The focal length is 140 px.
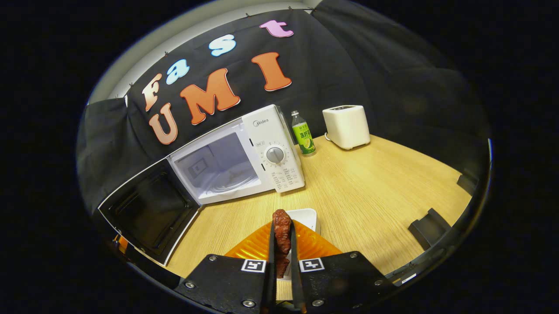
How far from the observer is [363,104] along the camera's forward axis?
659 millimetres

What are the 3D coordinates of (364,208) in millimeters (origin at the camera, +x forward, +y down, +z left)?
(223, 108, -164)

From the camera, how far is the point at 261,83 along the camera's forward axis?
643mm

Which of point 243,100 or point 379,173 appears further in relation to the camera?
point 243,100

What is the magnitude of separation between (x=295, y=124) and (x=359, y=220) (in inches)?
17.14

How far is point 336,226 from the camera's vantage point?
0.216m

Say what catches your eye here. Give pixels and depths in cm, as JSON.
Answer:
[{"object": "white dish", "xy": [305, 216], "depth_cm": 22.9}]

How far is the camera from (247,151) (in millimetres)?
362

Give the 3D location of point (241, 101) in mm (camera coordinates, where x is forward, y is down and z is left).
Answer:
(682, -370, 222)

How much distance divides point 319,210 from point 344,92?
734 mm

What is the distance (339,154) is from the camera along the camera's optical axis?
1.551 ft

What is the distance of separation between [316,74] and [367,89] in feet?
1.079

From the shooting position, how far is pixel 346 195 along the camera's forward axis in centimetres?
28.3

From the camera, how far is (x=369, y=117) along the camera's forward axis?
0.687 meters

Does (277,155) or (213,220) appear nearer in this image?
(277,155)

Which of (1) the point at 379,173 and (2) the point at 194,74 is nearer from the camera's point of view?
(1) the point at 379,173

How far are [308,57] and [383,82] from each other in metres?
0.450

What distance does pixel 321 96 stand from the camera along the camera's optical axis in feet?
2.200
